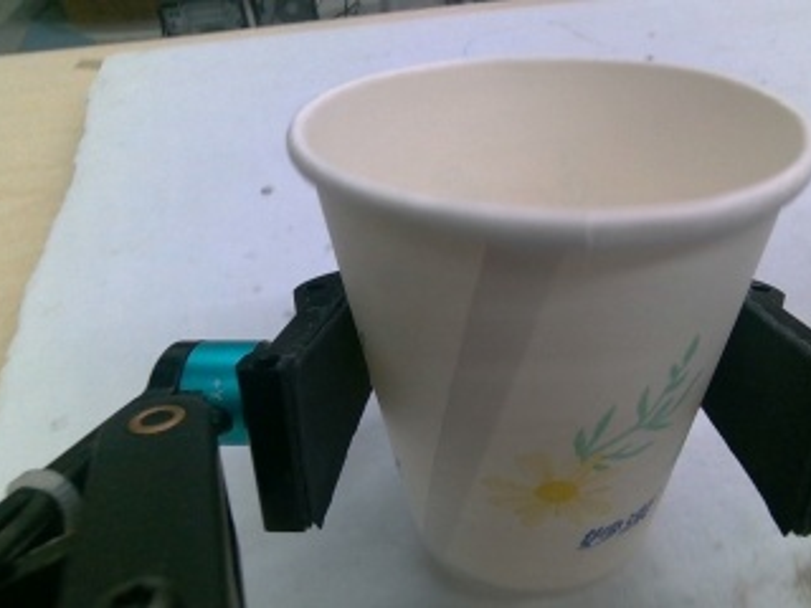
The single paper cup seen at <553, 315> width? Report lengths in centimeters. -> 5.7 centimeters wide.
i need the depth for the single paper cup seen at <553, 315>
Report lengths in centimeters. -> Estimated at 6.2 centimeters.
